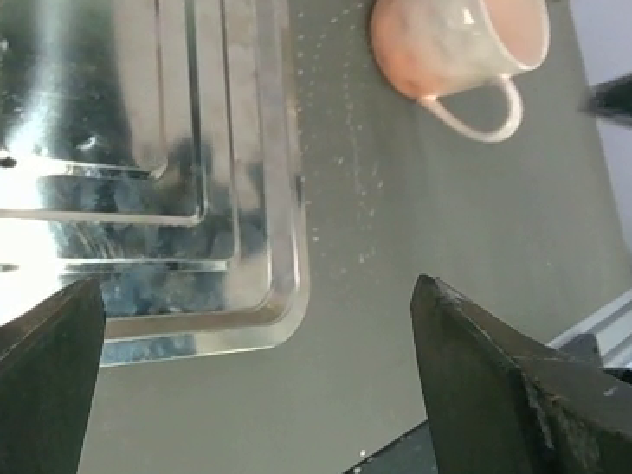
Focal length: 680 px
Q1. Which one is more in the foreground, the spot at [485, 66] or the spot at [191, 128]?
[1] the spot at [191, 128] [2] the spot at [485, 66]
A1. 1

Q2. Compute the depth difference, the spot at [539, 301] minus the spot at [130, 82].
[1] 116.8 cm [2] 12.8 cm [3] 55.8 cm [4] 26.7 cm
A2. 4

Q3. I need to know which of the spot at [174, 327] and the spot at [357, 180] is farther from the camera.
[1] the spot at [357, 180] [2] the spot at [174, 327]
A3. 1

